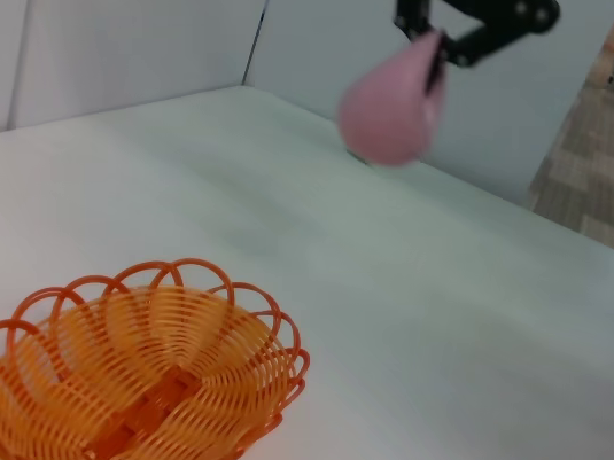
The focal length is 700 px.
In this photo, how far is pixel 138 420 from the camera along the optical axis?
1.075ft

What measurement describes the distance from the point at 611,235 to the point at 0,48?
3.15 metres

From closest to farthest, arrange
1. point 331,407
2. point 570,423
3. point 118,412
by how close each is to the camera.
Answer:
point 118,412 < point 331,407 < point 570,423

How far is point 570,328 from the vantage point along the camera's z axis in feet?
1.89

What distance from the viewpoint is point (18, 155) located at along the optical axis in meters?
0.54

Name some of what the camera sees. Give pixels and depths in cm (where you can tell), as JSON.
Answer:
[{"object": "basket", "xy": [134, 383], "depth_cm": 34.5}, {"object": "peach", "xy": [388, 115]}]

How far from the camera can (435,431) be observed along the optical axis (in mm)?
403

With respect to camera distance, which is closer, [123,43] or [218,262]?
[218,262]

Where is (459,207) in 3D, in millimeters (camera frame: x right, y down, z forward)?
(165, -25, 753)

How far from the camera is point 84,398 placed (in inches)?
12.76

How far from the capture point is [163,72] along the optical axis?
0.73 metres

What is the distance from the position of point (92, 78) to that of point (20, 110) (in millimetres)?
83

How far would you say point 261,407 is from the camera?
33.8 centimetres

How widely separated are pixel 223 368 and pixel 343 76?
1.895ft

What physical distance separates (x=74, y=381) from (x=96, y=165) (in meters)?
0.27

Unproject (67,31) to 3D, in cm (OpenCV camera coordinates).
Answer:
(-19.7, -16.3, 58.1)

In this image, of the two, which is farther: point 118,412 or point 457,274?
point 457,274

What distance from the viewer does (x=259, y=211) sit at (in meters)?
0.58
